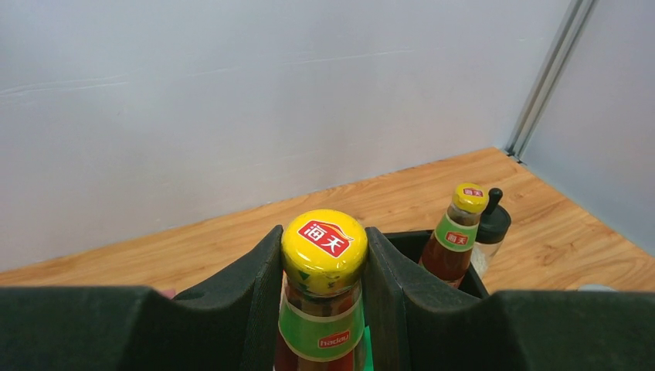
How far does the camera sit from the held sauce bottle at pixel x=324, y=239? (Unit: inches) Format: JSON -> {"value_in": 4.7}
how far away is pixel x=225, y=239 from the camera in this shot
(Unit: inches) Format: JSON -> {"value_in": 20.1}
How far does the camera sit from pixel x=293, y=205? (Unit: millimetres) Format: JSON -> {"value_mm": 576}
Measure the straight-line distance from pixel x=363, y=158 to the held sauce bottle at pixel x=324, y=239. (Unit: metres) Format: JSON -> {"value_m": 0.497}
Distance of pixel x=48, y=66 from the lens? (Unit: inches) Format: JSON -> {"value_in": 13.3}
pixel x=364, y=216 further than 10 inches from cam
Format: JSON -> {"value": true}
